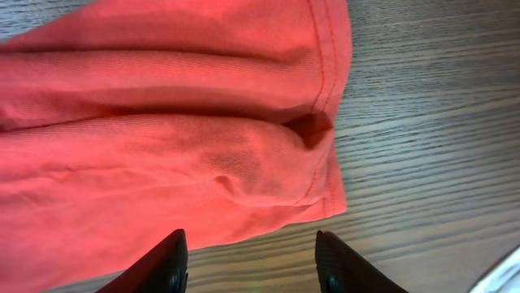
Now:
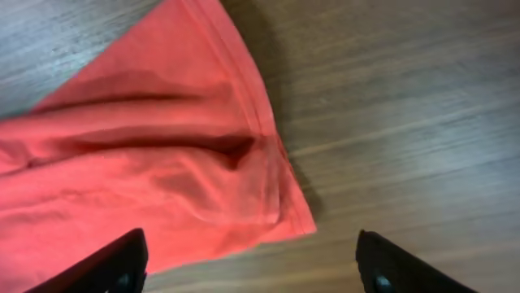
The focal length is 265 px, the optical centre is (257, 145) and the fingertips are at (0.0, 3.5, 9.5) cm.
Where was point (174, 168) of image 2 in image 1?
[234, 144]
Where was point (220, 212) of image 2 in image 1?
[272, 196]
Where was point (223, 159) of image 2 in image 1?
[295, 137]
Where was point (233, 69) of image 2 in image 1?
[326, 32]
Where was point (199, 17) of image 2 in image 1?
out of view
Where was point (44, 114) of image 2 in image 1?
[40, 56]
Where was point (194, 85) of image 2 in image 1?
[268, 44]
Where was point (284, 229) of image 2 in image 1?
[315, 211]
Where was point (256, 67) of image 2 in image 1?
[350, 32]
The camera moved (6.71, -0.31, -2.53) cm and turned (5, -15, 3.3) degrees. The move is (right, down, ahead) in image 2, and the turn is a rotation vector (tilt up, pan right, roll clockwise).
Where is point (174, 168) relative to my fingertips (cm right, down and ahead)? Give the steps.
In image 1: (234, 144)
Lens distortion: small
Without the rotation = (234, 144) rotated by (-5, 15, -3.3) degrees = (305, 167)
Disparity in x = 305 - 174 = 131 px
Pixels from centre = 305 - 257 = 48 px
Depth = (focal length * move right - pixels from centre * move ahead) / disparity = (265 * 6.71 - 48 * (-2.53)) / 131 = (1778.15 - (-121.44)) / 131 = 1899.59 / 131 = 14.5 cm
Right of the camera = (x - centre x) * depth / focal length = (174 - 257) * 14.5 / 265 = -4.5 cm
Down from the camera = (y - centre y) * depth / focal length = (168 - 145) * 14.5 / 265 = 1.3 cm
Offset = (right, down, depth) - fingertips = (-4.5, 1.3, 14.5) - (0.0, 3.5, 9.5) = (-4.5, -2.2, 5.0) cm
Would closing now pinch that exact spot? no
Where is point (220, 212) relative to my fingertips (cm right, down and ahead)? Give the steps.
In image 1: (272, 196)
Lens distortion: small
Without the rotation = (272, 196) rotated by (-5, 15, -3.3) degrees = (349, 221)
Disparity in x = 349 - 220 = 129 px
Pixels from centre = 349 - 257 = 92 px
Depth = (focal length * move right - pixels from centre * move ahead) / disparity = (265 * 6.71 - 92 * (-2.53)) / 129 = (1778.15 - (-232.76)) / 129 = 2010.91 / 129 = 15.6 cm
Right of the camera = (x - centre x) * depth / focal length = (220 - 257) * 15.6 / 265 = -2.2 cm
Down from the camera = (y - centre y) * depth / focal length = (212 - 145) * 15.6 / 265 = 3.9 cm
Offset = (right, down, depth) - fingertips = (-2.2, 3.9, 15.6) - (0.0, 3.5, 9.5) = (-2.2, 0.4, 6.1) cm
Would closing now pinch that exact spot? no
